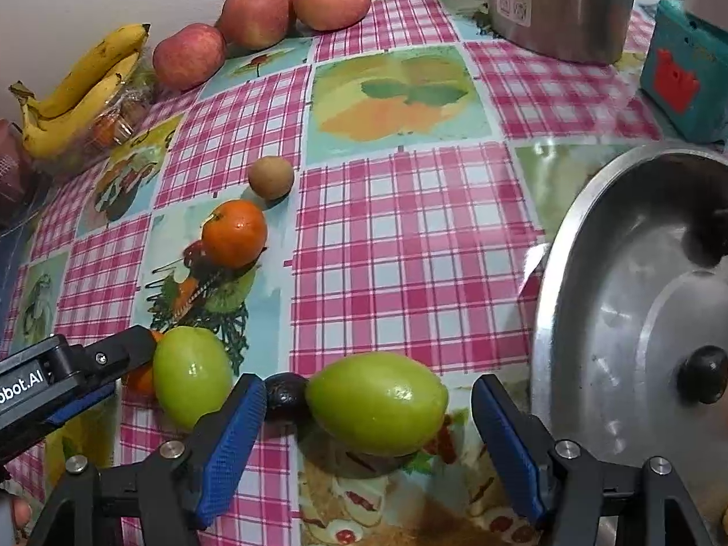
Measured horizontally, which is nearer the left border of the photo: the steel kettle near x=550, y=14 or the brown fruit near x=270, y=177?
the brown fruit
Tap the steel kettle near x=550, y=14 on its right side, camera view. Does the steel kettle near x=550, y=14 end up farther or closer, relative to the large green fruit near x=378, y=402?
closer
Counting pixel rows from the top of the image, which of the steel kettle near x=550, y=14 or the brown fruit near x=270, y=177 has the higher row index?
the brown fruit
